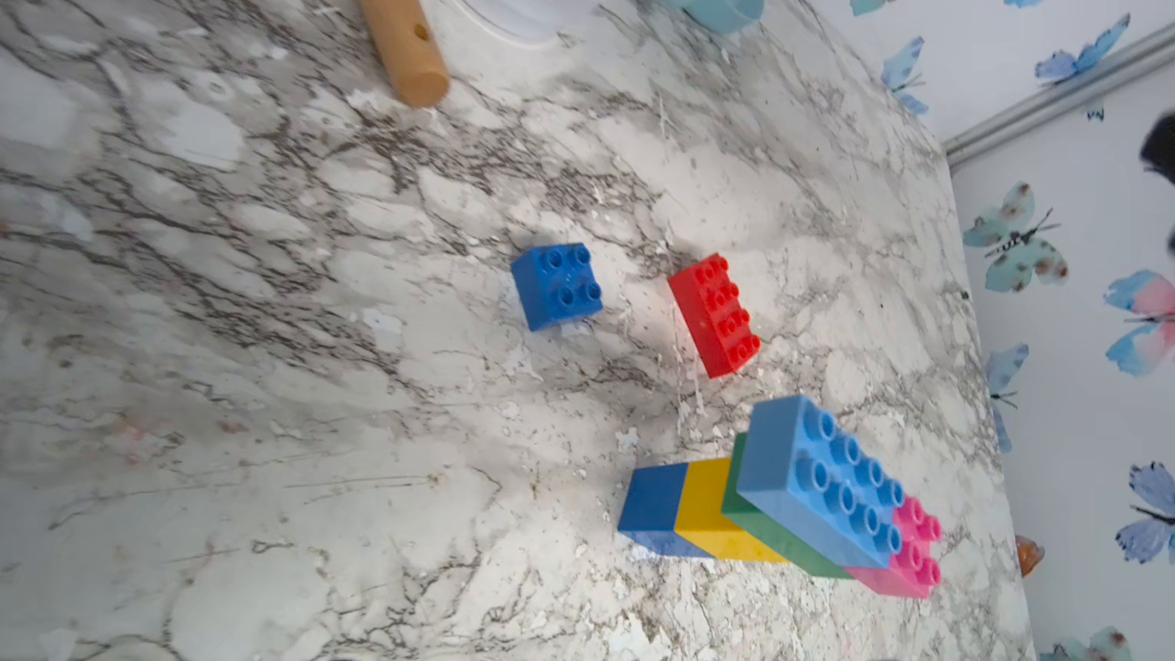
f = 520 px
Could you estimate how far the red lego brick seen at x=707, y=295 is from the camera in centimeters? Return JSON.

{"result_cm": 30.4}

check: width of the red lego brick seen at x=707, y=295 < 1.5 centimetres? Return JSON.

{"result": false}

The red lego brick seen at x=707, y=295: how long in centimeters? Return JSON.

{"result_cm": 6.3}

